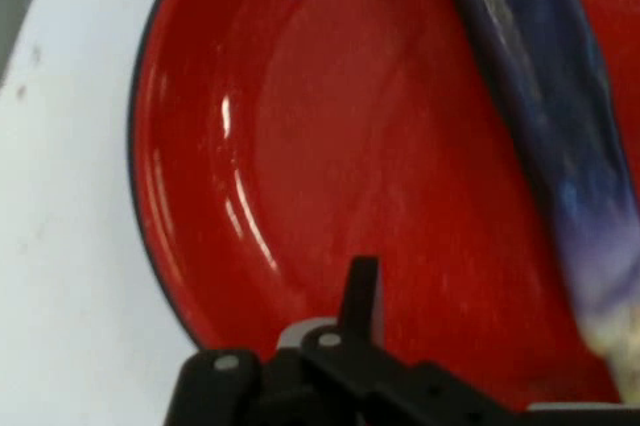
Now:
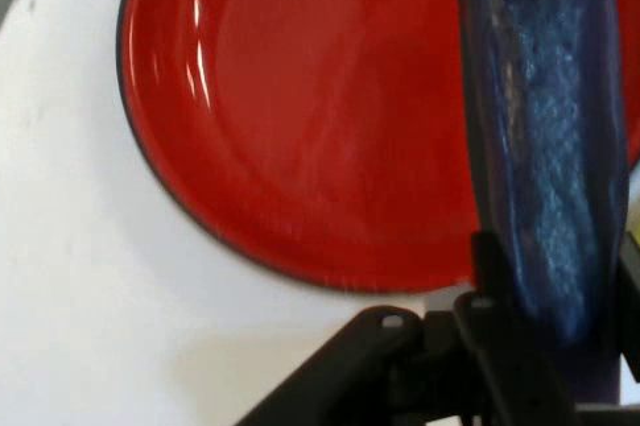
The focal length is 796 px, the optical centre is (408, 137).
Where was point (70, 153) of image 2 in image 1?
[79, 282]
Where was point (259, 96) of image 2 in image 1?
[317, 193]
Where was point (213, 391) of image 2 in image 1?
out of view
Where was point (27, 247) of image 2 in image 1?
[32, 411]
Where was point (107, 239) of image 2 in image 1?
[133, 396]
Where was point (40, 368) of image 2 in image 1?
out of view
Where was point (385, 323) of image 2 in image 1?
on the gripper
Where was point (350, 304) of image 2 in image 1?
out of view
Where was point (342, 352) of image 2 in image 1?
on the gripper
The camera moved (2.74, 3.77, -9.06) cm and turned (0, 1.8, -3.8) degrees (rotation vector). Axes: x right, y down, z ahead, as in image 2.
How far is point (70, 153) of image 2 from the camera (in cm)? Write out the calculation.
In image 1: (79, 282)
Lens distortion: small
With the camera's turn undone = (79, 282) rotated by (0, -1.8, 3.8) degrees = (40, 261)
Shift in y = 261 - 153 = 108 px
Pixels from centre = 261 - 137 = 124 px
Depth = (focal length * move down - pixels from centre * move ahead) / shift = (796 * 3.77 - 124 * (-9.06)) / 108 = (3000.92 - (-1123.44)) / 108 = 4124.36 / 108 = 38.2 cm
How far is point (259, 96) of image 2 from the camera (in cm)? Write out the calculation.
In image 1: (317, 193)
Lens distortion: small
With the camera's turn undone = (317, 193) rotated by (0, -1.8, 3.8) degrees = (288, 186)
Shift in y = 186 - 96 = 90 px
Pixels from centre = 186 - 137 = 49 px
Depth = (focal length * move down - pixels from centre * move ahead) / shift = (796 * 3.77 - 49 * (-9.06)) / 90 = (3000.92 - (-443.94)) / 90 = 3444.86 / 90 = 38.3 cm
